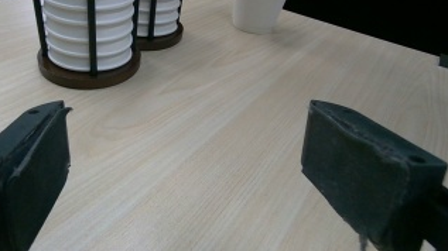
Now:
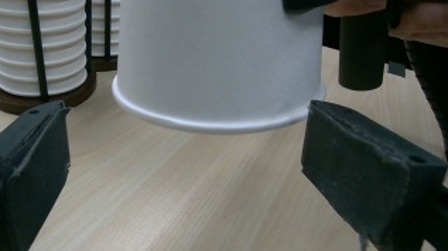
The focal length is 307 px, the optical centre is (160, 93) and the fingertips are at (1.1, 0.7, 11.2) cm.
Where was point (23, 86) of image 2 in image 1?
[74, 61]
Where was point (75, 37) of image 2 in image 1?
[125, 16]
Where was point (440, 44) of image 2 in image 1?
out of view
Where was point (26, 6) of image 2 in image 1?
out of view
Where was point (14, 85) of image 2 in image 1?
[66, 59]
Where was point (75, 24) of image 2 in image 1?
[126, 3]
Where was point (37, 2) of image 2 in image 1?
out of view
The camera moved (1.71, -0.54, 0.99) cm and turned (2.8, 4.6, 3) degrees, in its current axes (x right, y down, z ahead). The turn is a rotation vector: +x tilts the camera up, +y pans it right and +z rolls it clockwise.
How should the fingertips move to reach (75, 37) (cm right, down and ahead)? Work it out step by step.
Same point in image 1: (125, 16)
Lens distortion: small
With the camera's turn undone = (125, 16) rotated by (-2.8, -4.6, -3) degrees = (97, 33)
Parallax in x = 97 - 75 = 22 px
Pixels from centre = 97 - 160 = -63 px
Depth = (focal length × move right - pixels from centre × move ahead) / parallax = (307 × 1.71 - (-63) × 0.99) / 22 = (524.97 - (-62.37)) / 22 = 587.34 / 22 = 26.7 cm
Right of the camera = (x - centre x) × depth / focal length = (75 - 160) × 26.7 / 307 = -7.4 cm
Down from the camera = (y - centre y) × depth / focal length = (37 - 93) × 26.7 / 307 = -4.9 cm
From the fingertips = (right, down, depth) - fingertips = (-7.4, -4.9, 26.7) - (1.1, 0.7, 11.2) = (-8.5, -5.6, 15.5) cm
Between the fingers? no
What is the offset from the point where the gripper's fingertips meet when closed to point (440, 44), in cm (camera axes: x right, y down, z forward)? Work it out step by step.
Same point in image 1: out of view, so can't triangulate
Estimated depth ≈ 17.0 cm
Right of the camera = (x - centre x) × depth / focal length = (440 - 160) × 17.0 / 307 = 15.5 cm
Down from the camera = (y - centre y) × depth / focal length = (44 - 93) × 17.0 / 307 = -2.7 cm
From the fingertips = (right, down, depth) - fingertips = (15.5, -2.7, 17.0) - (1.1, 0.7, 11.2) = (14.4, -3.4, 5.8) cm
Between the fingers? no
